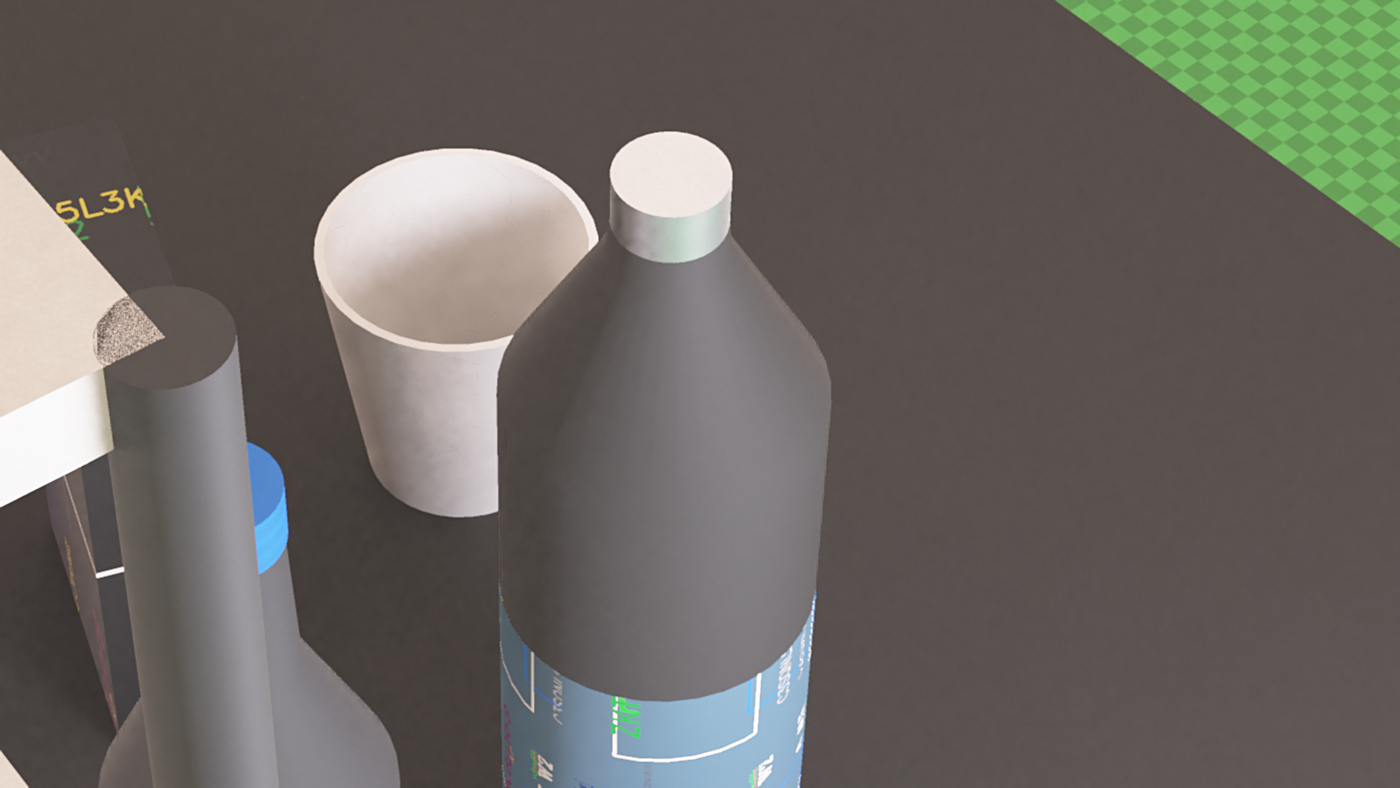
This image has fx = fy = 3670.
the bottle located at 659,501 camera distance: 0.93 meters.
closest to lens, the point at 111,101 or the point at 802,479: The point at 802,479.
the point at 463,495 range from camera: 1.22 meters.
nearer the camera, the point at 154,331 or the point at 438,188: The point at 154,331.
measured depth of the cup located at 444,285: 1.25 meters.
